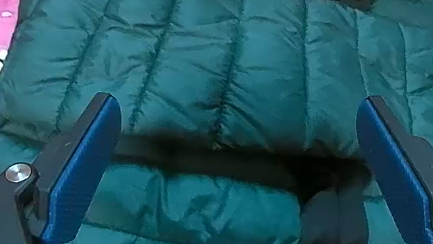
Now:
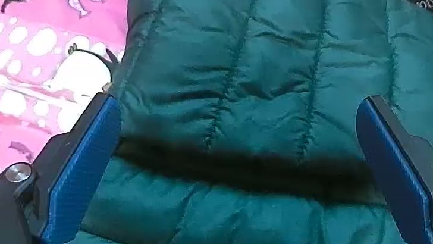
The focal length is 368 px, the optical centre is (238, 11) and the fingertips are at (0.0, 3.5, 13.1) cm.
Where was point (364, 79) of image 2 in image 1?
[206, 60]
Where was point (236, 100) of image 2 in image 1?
[84, 84]
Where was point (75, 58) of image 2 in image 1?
out of view
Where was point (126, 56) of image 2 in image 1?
[7, 56]
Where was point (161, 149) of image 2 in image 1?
[28, 126]
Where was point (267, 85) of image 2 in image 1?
[110, 70]
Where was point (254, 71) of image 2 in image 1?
[100, 58]
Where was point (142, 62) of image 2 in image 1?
[15, 59]
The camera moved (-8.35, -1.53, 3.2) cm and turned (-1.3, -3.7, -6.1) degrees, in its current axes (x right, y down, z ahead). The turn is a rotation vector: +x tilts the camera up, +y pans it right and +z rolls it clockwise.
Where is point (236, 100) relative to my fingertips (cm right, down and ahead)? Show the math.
In image 1: (84, 84)
Lens distortion: too large to triangulate
Estimated depth ≈ 17.9 cm
Right of the camera ≈ -0.1 cm
Down from the camera ≈ 4.5 cm
From the fingertips = (right, down, depth) - fingertips = (-0.1, 4.5, 17.9) - (0.0, 3.5, 13.1) = (-0.1, 1.0, 4.8) cm
Would the fingertips close on that exact spot? no
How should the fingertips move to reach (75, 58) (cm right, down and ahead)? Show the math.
In image 1: out of view, so can't triangulate
Estimated depth ≈ 22.0 cm
Right of the camera ≈ -10.5 cm
Down from the camera ≈ 3.0 cm
From the fingertips = (right, down, depth) - fingertips = (-10.5, 3.0, 22.0) - (0.0, 3.5, 13.1) = (-10.5, -0.5, 8.9) cm
Would the fingertips close on that exact spot? no
